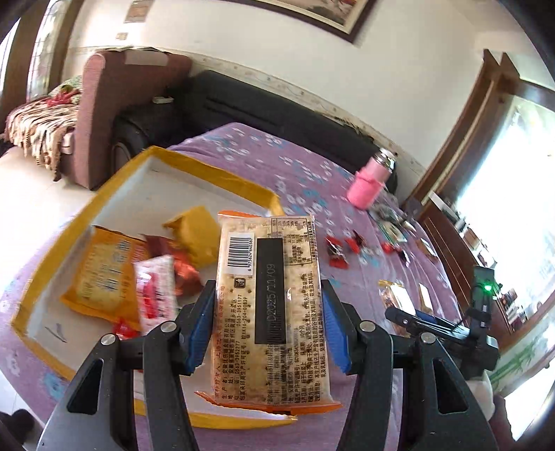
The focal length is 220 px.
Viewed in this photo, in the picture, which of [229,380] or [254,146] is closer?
[229,380]

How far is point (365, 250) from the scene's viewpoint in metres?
0.43

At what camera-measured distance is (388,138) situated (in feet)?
5.34

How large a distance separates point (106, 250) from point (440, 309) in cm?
64.3

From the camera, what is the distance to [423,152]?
1.64 m

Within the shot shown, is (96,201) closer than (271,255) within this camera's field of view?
No

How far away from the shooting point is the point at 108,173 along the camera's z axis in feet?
3.67

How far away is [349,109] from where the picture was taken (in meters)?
1.55

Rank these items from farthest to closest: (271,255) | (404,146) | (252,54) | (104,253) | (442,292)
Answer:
(404,146) > (252,54) > (442,292) > (104,253) > (271,255)

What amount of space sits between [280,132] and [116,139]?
1.12 m

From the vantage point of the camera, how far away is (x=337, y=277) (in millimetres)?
330

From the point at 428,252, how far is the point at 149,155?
29.46 inches

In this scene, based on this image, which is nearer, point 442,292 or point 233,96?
point 442,292

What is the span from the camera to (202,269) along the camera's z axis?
0.736 ft

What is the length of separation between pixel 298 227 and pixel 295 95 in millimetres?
1759

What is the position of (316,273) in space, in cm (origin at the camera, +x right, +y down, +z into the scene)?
(2.1, 2.5, 11.1)

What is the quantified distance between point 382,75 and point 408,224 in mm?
1465

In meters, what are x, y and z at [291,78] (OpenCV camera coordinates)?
(0.125, -1.179, 1.452)

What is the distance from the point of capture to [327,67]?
1.37 meters

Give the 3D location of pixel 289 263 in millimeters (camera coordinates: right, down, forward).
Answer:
(7, 20, 114)

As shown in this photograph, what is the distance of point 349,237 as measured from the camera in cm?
43.8

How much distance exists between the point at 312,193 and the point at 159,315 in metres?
0.41

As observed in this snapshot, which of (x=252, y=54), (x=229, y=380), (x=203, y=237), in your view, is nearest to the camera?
(x=229, y=380)
